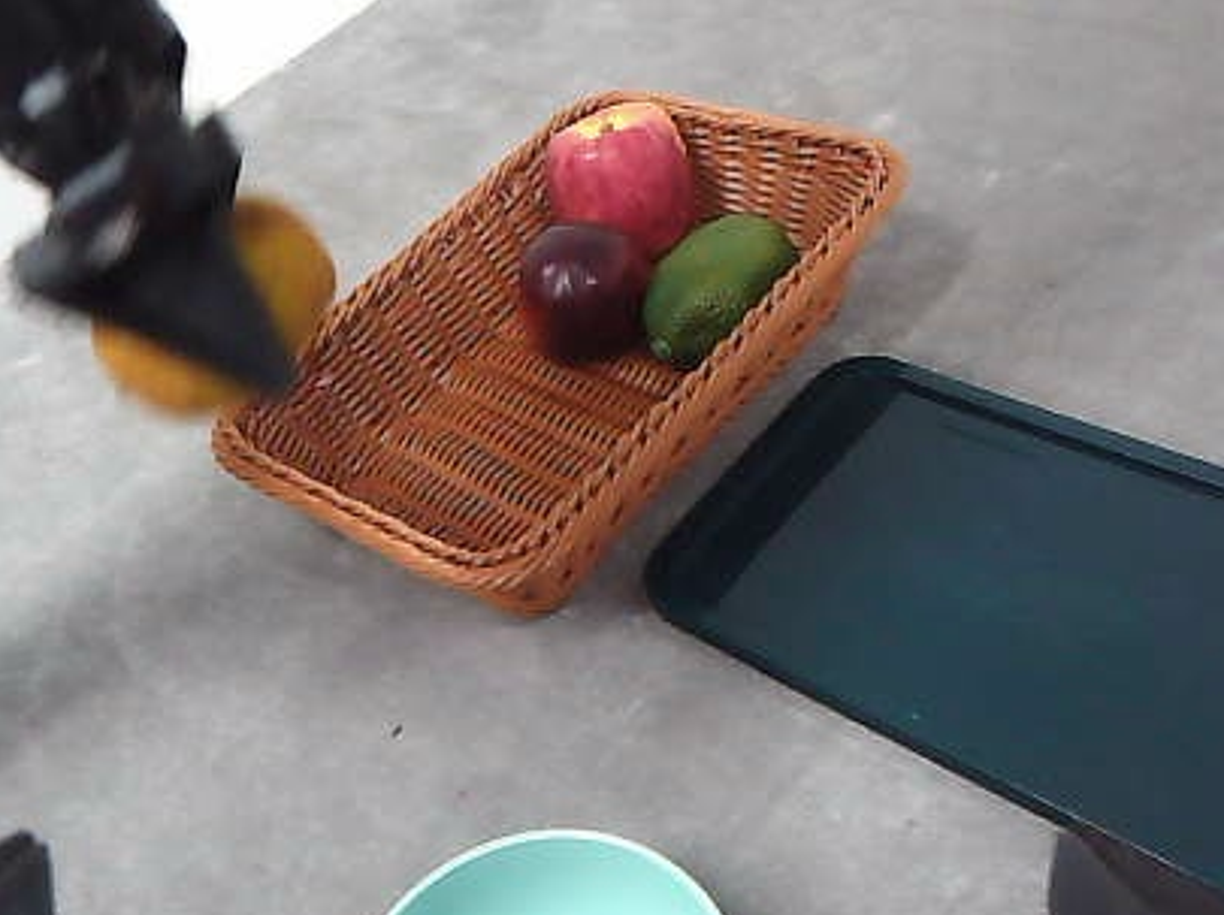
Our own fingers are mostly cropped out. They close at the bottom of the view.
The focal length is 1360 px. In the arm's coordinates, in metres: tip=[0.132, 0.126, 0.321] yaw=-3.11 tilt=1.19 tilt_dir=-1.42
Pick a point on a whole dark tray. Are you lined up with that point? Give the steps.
Whole dark tray: at (1068, 620)
Where the gripper would land if lowered straight down: below the picture
Offset right in the picture ≈ 0.110 m
Offset up in the picture ≈ 0.264 m
Picture right, in the arm's axes = (cos(yaw), sin(yaw)) = (cos(-3.11), sin(-3.11)) = (-1.000, -0.032)
Picture up, in the arm's axes = (-sin(yaw), cos(yaw)) = (0.032, -1.000)
Move = offset right × picture right + offset up × picture up = 0.110 × (-1.000, -0.032) + 0.264 × (0.032, -1.000) = (-0.102, -0.268) m
Goal = tip + move = (0.132, 0.126) + (-0.102, -0.268) = (0.030, -0.142) m
Distance to move = √((-0.102)² + (-0.268)²) = 0.287 m
Lined up (within 0.02 m)? 0.287 ≥ 0.02, so no
